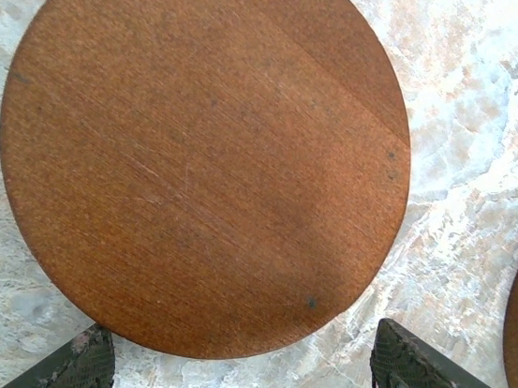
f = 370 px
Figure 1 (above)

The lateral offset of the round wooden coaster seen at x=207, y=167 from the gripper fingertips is 9 millimeters left.
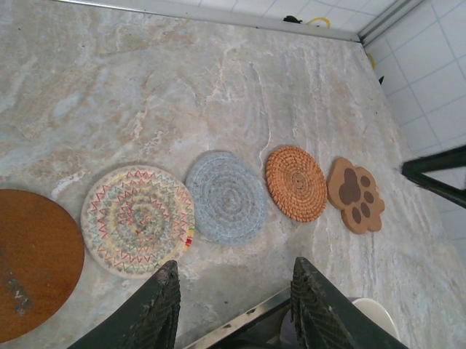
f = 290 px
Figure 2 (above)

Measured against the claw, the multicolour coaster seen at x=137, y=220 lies left.
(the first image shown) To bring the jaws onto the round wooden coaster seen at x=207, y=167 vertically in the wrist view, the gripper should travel 41 millimeters up.
